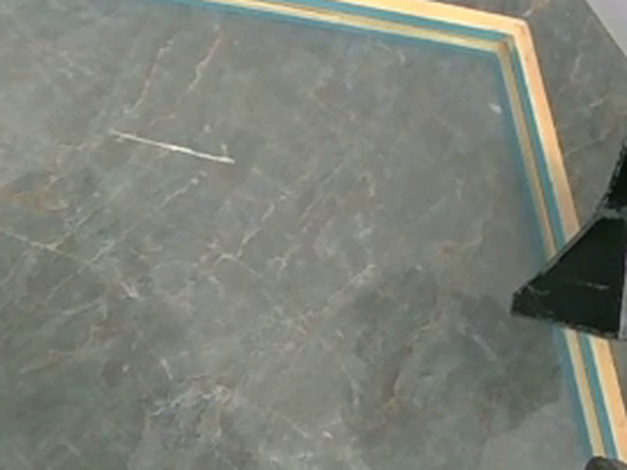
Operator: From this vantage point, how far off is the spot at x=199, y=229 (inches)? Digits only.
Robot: 20.6
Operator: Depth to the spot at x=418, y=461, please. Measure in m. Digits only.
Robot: 0.520
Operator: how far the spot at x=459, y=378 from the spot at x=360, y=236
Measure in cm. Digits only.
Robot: 9.8
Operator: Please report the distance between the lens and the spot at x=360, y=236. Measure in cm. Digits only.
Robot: 56.8
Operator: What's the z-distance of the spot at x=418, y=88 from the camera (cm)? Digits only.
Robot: 63.9
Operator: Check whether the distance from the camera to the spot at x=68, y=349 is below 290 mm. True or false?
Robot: false
